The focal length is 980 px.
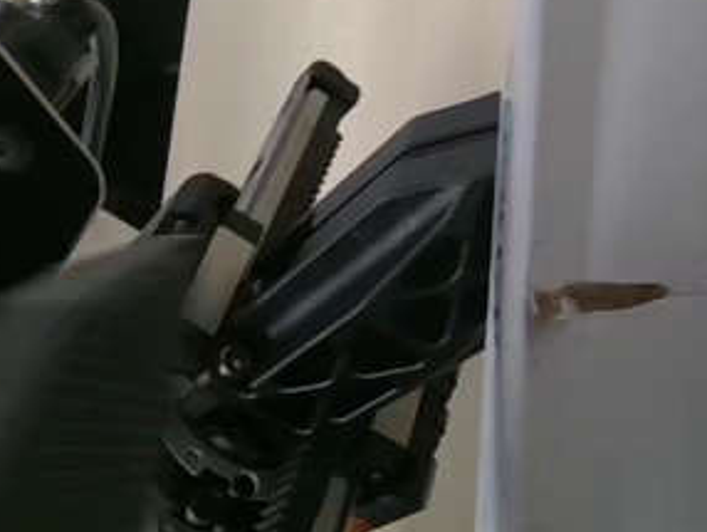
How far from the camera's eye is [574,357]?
0.093 m

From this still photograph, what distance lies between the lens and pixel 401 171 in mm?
125

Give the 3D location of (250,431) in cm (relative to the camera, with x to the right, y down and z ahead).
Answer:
(-1.5, 2.5, 15.1)

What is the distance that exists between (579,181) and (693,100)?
1.4 centimetres

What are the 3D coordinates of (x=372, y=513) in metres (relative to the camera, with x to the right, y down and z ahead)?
(0.003, 0.038, 0.156)

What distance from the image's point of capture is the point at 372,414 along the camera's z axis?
14.5 centimetres

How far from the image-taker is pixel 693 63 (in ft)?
0.306

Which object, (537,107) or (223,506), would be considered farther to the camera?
(223,506)

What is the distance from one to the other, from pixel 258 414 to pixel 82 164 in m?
0.052

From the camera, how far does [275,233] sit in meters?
0.155

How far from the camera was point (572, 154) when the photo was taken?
9.3 cm

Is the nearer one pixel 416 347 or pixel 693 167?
pixel 693 167

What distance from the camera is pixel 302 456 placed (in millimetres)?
147

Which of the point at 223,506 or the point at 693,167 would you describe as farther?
the point at 223,506

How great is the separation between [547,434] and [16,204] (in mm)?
100

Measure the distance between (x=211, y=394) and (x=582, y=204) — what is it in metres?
0.076

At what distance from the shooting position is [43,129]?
0.162m

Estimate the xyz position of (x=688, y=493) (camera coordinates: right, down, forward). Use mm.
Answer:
(32, 22, 94)

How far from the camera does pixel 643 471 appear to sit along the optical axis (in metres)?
0.094

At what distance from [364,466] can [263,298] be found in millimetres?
29

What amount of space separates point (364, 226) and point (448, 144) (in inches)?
0.63
